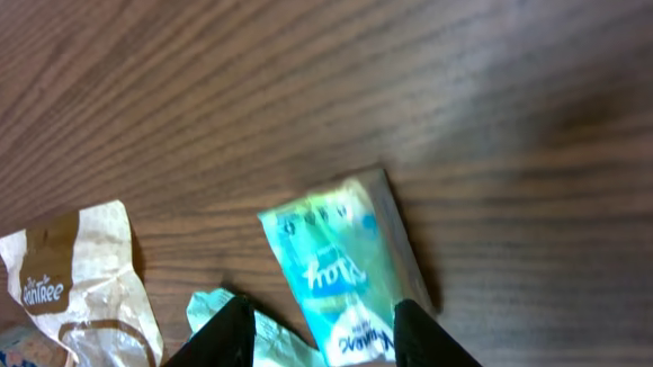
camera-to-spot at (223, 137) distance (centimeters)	18.6
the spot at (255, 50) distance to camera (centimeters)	16.5
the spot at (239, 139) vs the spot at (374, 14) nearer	spot at (374, 14)
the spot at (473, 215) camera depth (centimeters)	14.1
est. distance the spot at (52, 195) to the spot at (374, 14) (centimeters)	27.1
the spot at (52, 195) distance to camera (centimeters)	27.4
